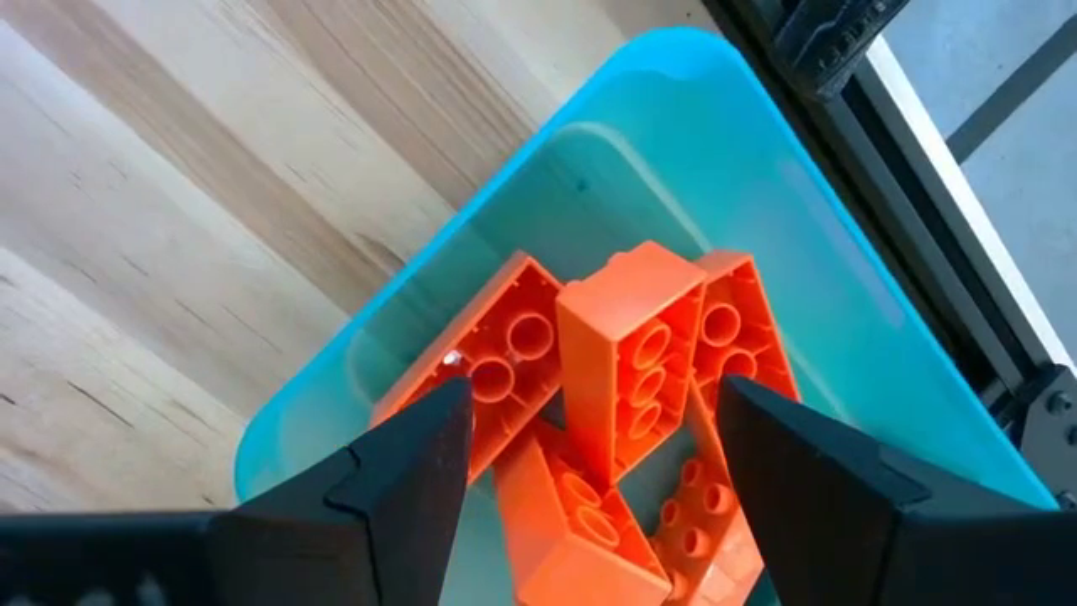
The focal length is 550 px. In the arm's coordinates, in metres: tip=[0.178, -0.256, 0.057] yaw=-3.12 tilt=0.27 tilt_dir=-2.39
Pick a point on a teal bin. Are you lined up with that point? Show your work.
Teal bin: at (667, 160)
Spot straight below the gripper: (570, 361)
Error right in the image ≈ 0.040 m
Error up in the image ≈ 0.052 m
Image right, in the arm's axes = (cos(yaw), sin(yaw)) = (cos(-3.12), sin(-3.12)) = (-1.000, -0.022)
Image up, in the arm's axes = (-sin(yaw), cos(yaw)) = (0.022, -1.000)
Move = error right × image right + error up × image up = 0.040 × (-1.000, -0.022) + 0.052 × (0.022, -1.000) = (-0.039, -0.053) m
New position = tip + move = (0.178, -0.256) + (-0.039, -0.053) = (0.139, -0.309) m
Length of the move = √((-0.039)² + (-0.053)²) = 0.066 m
Lined up (within 0.02 m)? 0.066 ≥ 0.02, so no
